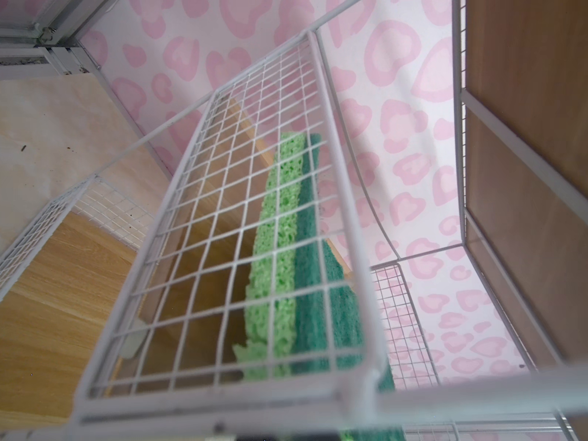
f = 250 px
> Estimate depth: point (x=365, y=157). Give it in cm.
Approximately 41.6 centimeters.
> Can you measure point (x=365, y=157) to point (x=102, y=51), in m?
Roughly 0.445 meters in a straight line.
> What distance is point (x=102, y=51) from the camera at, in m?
That's 0.374 meters.
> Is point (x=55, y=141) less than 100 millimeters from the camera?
no
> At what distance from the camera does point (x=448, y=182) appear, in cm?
Estimated at 42.4 centimeters.
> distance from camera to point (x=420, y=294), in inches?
About 21.9 inches from the camera.
